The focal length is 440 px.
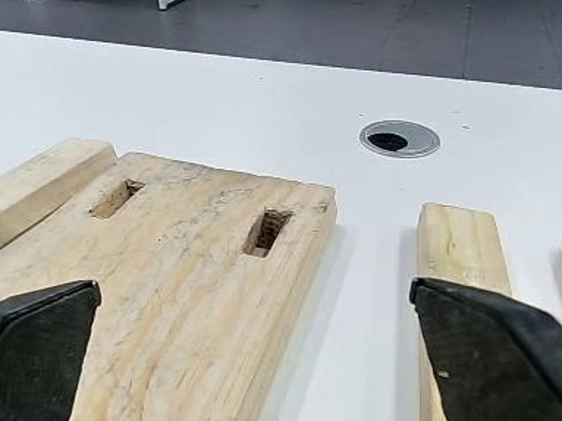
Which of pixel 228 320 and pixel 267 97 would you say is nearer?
pixel 228 320

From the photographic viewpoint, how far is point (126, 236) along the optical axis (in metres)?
0.218

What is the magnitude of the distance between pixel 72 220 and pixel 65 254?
27 mm

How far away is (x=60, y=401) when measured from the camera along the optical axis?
0.079m

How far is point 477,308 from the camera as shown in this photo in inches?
2.98

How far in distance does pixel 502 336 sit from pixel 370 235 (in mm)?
194

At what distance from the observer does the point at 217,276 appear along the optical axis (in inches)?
7.69

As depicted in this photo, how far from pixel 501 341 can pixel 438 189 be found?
24.3 cm

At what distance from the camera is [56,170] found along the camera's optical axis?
0.896ft

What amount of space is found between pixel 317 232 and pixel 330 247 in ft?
0.100

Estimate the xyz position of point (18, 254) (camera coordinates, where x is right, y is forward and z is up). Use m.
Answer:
(-0.124, 0.204, -0.021)

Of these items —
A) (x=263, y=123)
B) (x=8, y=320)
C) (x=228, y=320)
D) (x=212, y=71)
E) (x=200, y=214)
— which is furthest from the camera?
(x=212, y=71)

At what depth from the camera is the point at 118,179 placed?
0.849 feet

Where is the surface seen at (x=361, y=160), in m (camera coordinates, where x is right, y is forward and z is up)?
(0.057, 0.329, 0.035)

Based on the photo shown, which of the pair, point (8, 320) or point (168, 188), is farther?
point (168, 188)

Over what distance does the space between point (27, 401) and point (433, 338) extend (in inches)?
2.98

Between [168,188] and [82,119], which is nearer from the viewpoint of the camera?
[168,188]

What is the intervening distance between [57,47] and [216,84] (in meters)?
0.222

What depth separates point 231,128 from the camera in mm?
369

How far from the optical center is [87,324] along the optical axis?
0.092 meters

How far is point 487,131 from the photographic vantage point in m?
0.364

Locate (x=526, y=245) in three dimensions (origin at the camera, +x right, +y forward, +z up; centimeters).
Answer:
(13.5, 25.3, -2.0)

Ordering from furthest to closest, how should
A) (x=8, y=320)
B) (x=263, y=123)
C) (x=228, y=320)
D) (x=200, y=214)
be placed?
1. (x=263, y=123)
2. (x=200, y=214)
3. (x=228, y=320)
4. (x=8, y=320)
